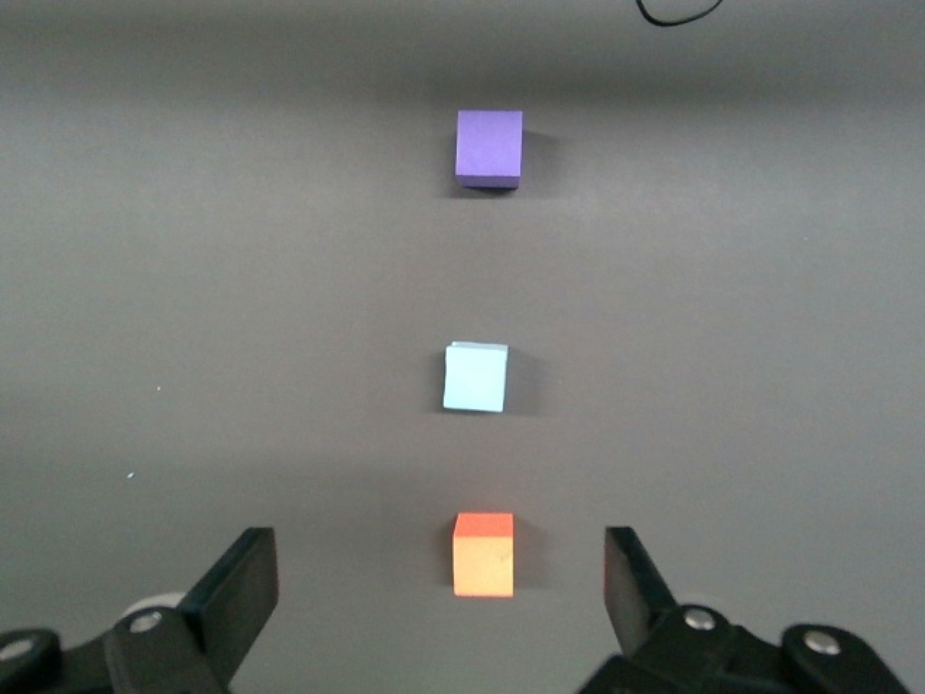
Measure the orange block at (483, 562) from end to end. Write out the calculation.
Actual size ~ 8.3 cm
Endpoints: (483, 513), (483, 596)
Size in the image = 596 - 513 = 83 px
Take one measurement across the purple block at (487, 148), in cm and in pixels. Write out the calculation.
Actual size ~ 6.0 cm
Endpoints: (457, 148), (521, 150)
Size in the image = sqrt((521 - 457)**2 + (150 - 148)**2) = 64 px
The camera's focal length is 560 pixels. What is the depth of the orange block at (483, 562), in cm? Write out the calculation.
Distance from the camera = focal length * actual size / size in the image = 560 * 8.3 / 83 = 56.0 cm
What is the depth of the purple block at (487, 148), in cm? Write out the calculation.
Distance from the camera = focal length * actual size / size in the image = 560 * 6.0 / 64 = 52.5 cm
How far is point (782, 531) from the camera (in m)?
0.600
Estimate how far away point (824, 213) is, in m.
0.563
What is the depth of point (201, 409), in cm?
63.9
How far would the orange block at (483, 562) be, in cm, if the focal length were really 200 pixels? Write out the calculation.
Distance from the camera = focal length * actual size / size in the image = 200 * 8.3 / 83 = 20.0 cm
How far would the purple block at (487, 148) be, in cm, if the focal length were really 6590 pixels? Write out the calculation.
Distance from the camera = focal length * actual size / size in the image = 6590 * 6.0 / 64 = 617.8 cm
